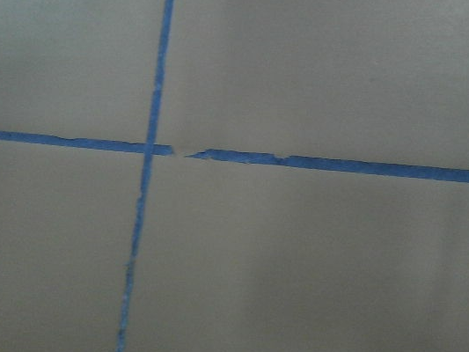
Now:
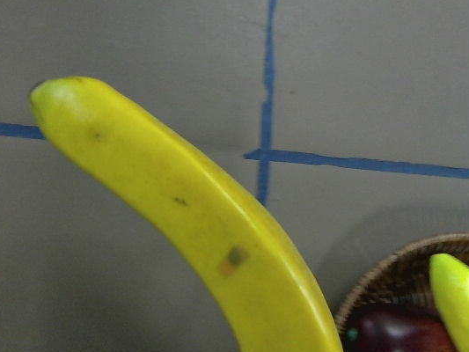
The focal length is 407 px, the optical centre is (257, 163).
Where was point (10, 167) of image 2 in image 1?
[325, 198]
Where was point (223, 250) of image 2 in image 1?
out of view
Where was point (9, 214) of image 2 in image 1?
[325, 242]
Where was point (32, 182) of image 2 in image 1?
[346, 213]
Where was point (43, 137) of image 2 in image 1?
[355, 171]
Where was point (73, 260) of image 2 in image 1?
[385, 291]
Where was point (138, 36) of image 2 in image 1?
[449, 67]
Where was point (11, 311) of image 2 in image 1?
[328, 333]
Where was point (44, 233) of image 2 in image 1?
[357, 263]
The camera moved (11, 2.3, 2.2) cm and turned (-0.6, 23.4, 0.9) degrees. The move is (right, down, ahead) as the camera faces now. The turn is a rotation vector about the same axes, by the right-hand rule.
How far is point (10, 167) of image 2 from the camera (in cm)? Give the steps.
Match in image 1: (325, 198)
Lens distortion: small
With the camera's turn undone = (325, 198) rotated by (0.6, -23.4, -0.9) degrees = (157, 194)
Shift in x = 157 - 10 = 147 px
Pixels from centre = 157 - 257 = -100 px
Depth = (focal length × move right - pixels from centre × move ahead) / shift = (407 × 11 - (-100) × 2.2) / 147 = (4477 - (-220)) / 147 = 4697 / 147 = 32.0 cm
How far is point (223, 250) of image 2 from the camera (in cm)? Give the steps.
Match in image 1: out of view, so can't triangulate
Depth by eye ≈ 13.1 cm
